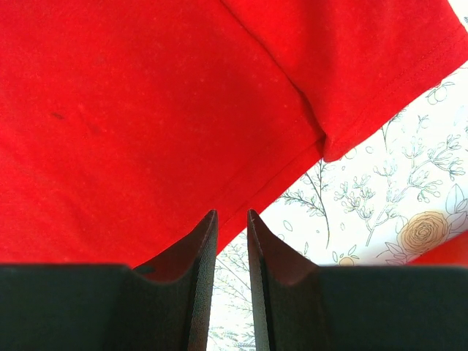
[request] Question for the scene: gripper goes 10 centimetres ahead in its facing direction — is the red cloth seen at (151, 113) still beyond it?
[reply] No
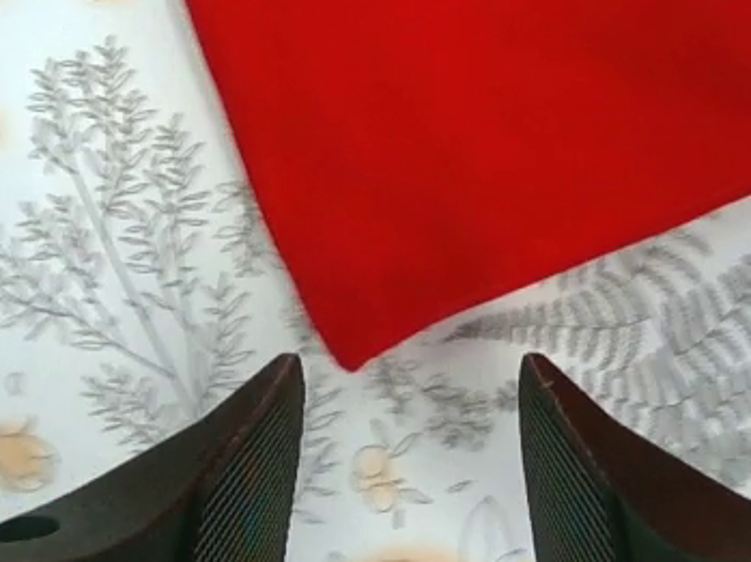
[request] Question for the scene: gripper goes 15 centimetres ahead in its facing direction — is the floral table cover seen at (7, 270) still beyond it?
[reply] No
